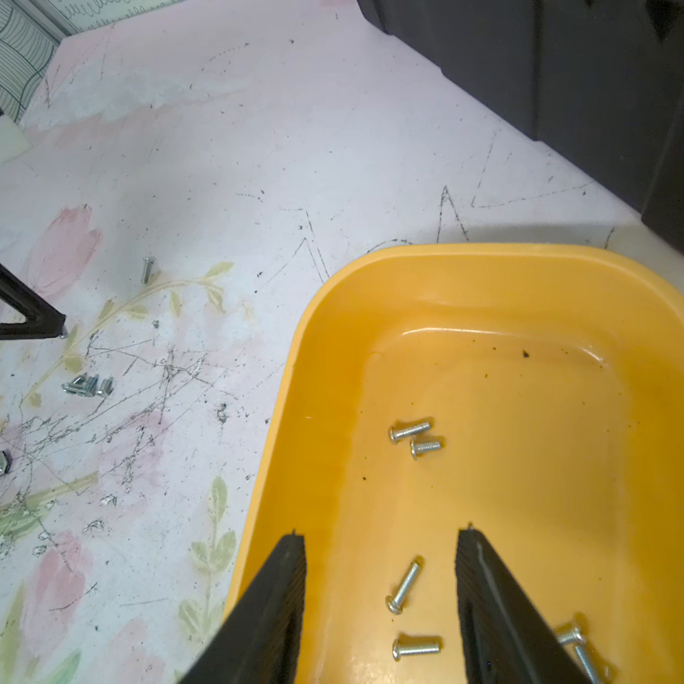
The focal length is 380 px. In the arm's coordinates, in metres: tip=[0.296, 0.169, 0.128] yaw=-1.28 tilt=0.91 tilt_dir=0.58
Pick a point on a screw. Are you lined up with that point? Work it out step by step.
Screw: pixel (394, 602)
Where the gripper would land if it went straight down: (454, 530)
Offset right in the picture ≈ -0.031 m
Offset up in the picture ≈ -0.030 m
Picture right, in the arm's axes = (cos(yaw), sin(yaw)) = (cos(-1.28), sin(-1.28)) = (0.287, -0.958)
Picture up, in the arm's axes = (-sin(yaw), cos(yaw)) = (0.958, 0.287)
Move = offset right × picture right + offset up × picture up = -0.031 × (0.287, -0.958) + (-0.030) × (0.958, 0.287) = (-0.038, 0.021) m
Target = tip + move = (0.296, 0.169) + (-0.038, 0.021) = (0.258, 0.190) m
Length of the move = √((-0.038)² + 0.021²) = 0.043 m
Lined up (within 0.02 m)? 0.043 ≥ 0.02, so no
